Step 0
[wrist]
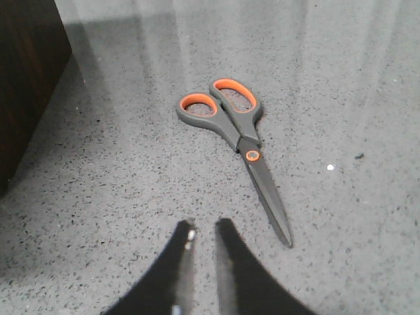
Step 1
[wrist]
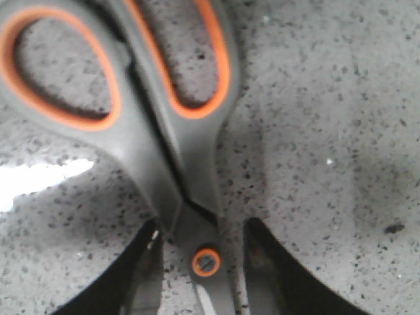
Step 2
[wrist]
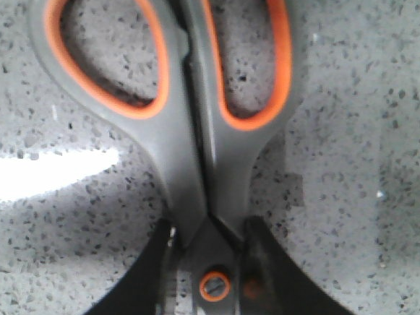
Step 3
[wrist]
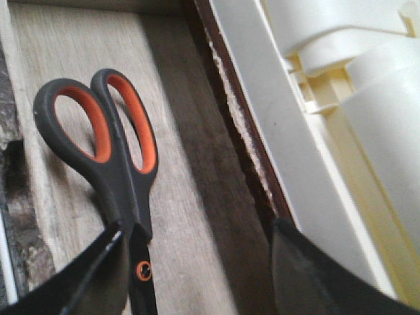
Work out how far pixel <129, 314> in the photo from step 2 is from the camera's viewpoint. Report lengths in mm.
67 millimetres
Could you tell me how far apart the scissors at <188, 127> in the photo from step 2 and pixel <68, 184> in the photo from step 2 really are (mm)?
45 millimetres
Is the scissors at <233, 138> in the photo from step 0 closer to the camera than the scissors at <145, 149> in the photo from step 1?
nope
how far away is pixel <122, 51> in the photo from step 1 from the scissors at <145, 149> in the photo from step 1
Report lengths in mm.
33 millimetres
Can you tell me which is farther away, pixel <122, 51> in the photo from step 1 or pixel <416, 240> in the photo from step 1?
pixel <416, 240> in the photo from step 1
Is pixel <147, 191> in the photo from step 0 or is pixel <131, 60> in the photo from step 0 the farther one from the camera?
pixel <131, 60> in the photo from step 0
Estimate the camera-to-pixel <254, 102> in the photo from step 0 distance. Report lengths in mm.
341 millimetres
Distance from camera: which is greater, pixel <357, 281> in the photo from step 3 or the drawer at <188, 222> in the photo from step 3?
the drawer at <188, 222> in the photo from step 3
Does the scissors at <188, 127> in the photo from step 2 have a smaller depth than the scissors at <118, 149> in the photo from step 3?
yep
